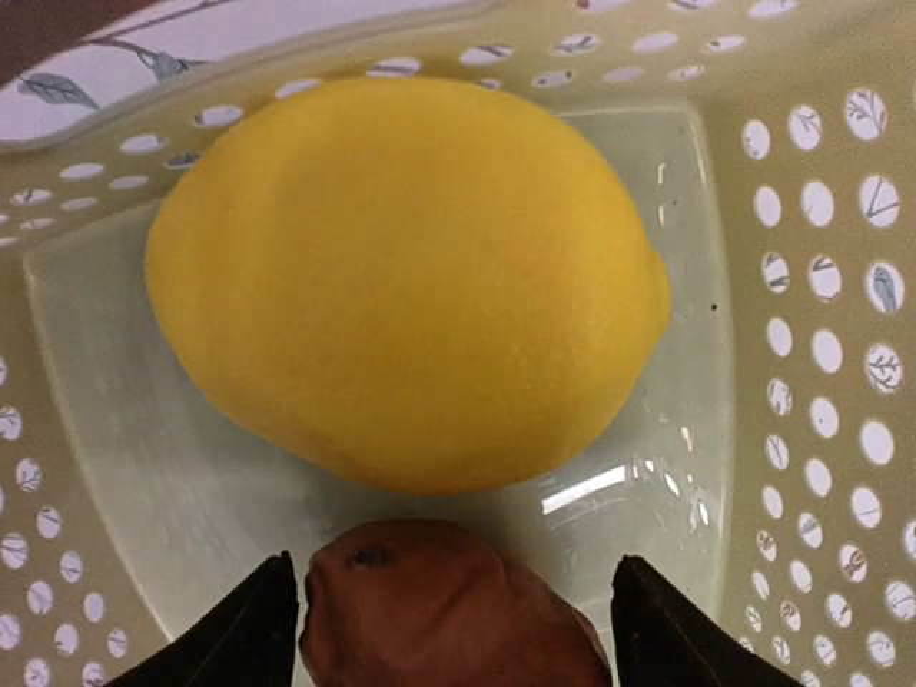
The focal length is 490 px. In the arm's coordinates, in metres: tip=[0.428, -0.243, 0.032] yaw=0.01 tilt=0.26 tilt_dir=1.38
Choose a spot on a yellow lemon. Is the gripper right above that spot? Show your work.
Yellow lemon: pixel (405, 275)
Spot straight below the gripper: (455, 583)
Offset right in the picture ≈ -0.007 m
Offset up in the picture ≈ 0.065 m
Picture right, in the arm's axes = (cos(yaw), sin(yaw)) = (cos(0.01), sin(0.01)) = (1.000, 0.010)
Picture up, in the arm's axes = (-sin(yaw), cos(yaw)) = (-0.010, 1.000)
Move = offset right × picture right + offset up × picture up = -0.007 × (1.000, 0.010) + 0.065 × (-0.010, 1.000) = (-0.008, 0.065) m
Goal = tip + move = (0.428, -0.243) + (-0.008, 0.065) = (0.420, -0.178) m
Length of the move = √((-0.008)² + 0.065²) = 0.065 m
Lined up (within 0.02 m)? 0.065 ≥ 0.02, so no
